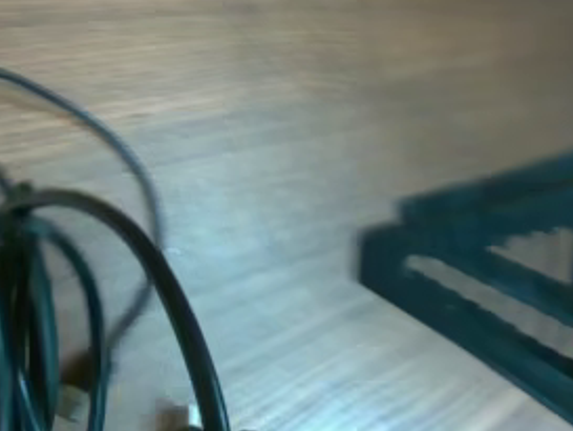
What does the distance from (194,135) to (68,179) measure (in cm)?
7.2

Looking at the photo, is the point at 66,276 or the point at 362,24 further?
the point at 362,24

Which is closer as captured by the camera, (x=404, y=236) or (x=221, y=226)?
(x=404, y=236)

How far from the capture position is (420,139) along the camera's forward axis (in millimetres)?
456

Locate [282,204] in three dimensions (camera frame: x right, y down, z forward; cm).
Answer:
(-0.3, -0.6, 36.6)

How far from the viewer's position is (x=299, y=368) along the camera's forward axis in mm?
357

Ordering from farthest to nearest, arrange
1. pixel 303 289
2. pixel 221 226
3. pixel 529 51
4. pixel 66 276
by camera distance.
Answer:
pixel 529 51
pixel 303 289
pixel 221 226
pixel 66 276

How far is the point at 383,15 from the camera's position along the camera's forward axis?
1.467 ft

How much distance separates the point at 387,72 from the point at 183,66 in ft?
0.518

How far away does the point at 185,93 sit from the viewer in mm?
332

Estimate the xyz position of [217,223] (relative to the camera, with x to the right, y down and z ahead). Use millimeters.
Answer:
(-35, 4, 335)

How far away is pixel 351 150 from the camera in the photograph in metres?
0.408

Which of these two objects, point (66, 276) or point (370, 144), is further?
point (370, 144)

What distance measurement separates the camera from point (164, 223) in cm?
31.4

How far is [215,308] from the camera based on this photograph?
327mm

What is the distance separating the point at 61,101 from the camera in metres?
0.287

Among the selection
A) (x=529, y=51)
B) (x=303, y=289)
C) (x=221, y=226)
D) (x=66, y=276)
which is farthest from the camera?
(x=529, y=51)

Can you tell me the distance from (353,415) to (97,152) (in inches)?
7.92

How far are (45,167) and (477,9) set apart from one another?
1.218ft

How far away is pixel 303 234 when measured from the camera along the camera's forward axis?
1.222ft

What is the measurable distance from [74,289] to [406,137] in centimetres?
24.8

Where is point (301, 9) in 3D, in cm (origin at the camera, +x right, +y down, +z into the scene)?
(0.8, -11.9, 39.6)

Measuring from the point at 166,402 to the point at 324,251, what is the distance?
0.127m
